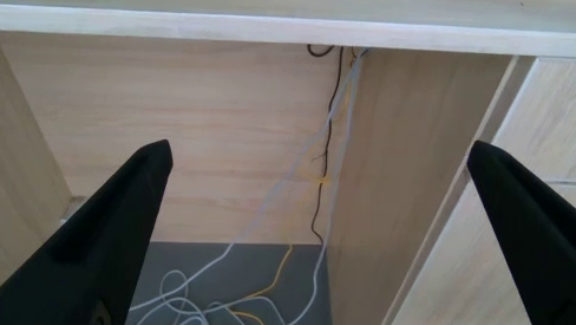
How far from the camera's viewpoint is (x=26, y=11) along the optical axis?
25.0 centimetres

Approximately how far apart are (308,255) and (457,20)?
99.1 centimetres

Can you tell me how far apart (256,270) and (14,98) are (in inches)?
29.10

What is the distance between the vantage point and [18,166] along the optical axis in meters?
0.84

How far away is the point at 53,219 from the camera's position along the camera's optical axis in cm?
99.4

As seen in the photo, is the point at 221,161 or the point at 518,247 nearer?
the point at 518,247

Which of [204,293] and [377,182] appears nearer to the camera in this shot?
[377,182]

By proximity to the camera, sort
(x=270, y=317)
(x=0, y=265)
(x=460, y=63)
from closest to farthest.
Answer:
1. (x=460, y=63)
2. (x=0, y=265)
3. (x=270, y=317)

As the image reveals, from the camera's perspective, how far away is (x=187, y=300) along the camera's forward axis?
109.7 cm

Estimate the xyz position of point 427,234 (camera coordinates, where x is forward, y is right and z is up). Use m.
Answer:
(0.453, 0.166, -0.085)

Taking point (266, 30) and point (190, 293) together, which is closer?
point (266, 30)

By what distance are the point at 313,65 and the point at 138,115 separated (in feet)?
1.35

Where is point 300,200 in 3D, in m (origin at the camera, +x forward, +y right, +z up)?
(1.073, 0.037, -0.105)

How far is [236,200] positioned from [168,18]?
33.96 inches

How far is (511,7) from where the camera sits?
0.29 m

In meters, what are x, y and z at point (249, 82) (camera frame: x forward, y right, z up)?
(0.831, -0.080, 0.171)

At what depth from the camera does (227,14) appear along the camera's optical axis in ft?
0.83

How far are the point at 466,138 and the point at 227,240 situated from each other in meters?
0.96

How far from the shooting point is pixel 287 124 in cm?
90.8

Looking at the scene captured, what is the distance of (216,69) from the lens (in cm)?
81.0

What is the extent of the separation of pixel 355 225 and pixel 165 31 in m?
0.63

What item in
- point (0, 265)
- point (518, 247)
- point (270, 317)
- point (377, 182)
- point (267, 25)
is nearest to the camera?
point (518, 247)

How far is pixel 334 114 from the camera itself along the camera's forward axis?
34.21 inches
